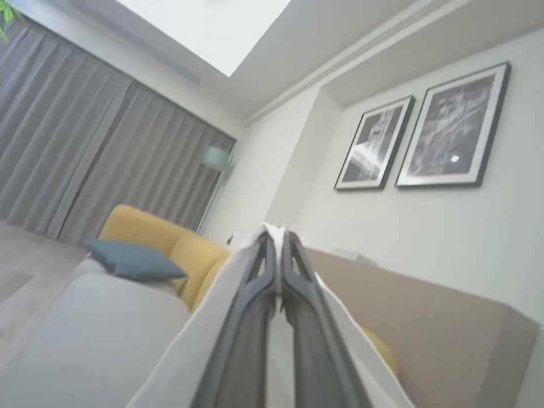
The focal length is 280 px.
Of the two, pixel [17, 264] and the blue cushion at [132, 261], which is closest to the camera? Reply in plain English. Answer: Between pixel [17, 264] and the blue cushion at [132, 261], the one closer to the camera is the blue cushion at [132, 261].
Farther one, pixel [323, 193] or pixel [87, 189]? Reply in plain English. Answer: In terms of distance to the camera, between pixel [323, 193] and pixel [87, 189] the larger belongs to pixel [87, 189].
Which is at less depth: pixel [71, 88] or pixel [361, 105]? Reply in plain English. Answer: The nearer to the camera, of pixel [71, 88] and pixel [361, 105], is pixel [361, 105].
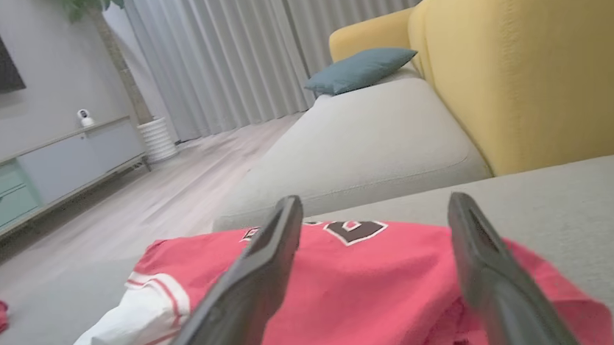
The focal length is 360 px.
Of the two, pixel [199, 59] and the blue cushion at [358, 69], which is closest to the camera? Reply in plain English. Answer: Between pixel [199, 59] and the blue cushion at [358, 69], the one closer to the camera is the blue cushion at [358, 69].
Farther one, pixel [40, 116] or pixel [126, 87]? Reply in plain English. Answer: In terms of distance to the camera, between pixel [40, 116] and pixel [126, 87] the larger belongs to pixel [126, 87].
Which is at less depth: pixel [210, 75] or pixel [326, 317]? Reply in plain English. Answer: The nearer to the camera, of pixel [210, 75] and pixel [326, 317], is pixel [326, 317].
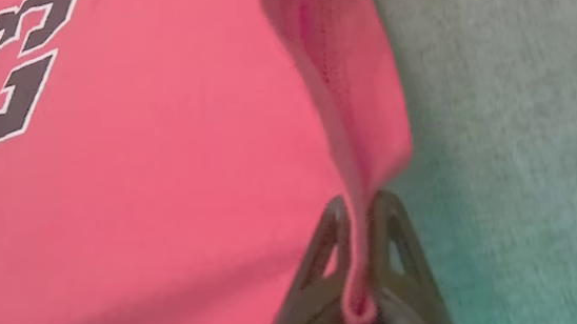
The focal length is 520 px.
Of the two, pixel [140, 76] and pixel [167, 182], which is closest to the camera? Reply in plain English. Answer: Between pixel [140, 76] and pixel [167, 182], the one closer to the camera is pixel [167, 182].
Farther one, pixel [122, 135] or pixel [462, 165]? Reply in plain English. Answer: In terms of distance to the camera, between pixel [122, 135] and pixel [462, 165] the larger belongs to pixel [122, 135].
